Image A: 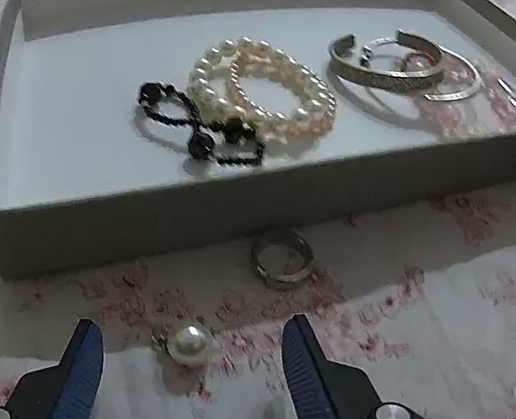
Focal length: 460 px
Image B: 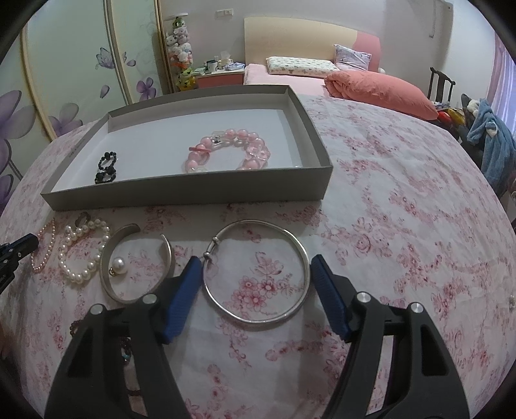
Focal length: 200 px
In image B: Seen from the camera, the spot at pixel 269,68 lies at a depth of 138.1 cm.
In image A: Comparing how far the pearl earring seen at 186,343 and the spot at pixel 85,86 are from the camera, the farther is the spot at pixel 85,86.
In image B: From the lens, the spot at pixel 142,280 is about 11.6 cm away.
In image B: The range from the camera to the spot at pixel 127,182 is 12.8 cm.
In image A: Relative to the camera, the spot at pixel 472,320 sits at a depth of 15.2 cm.
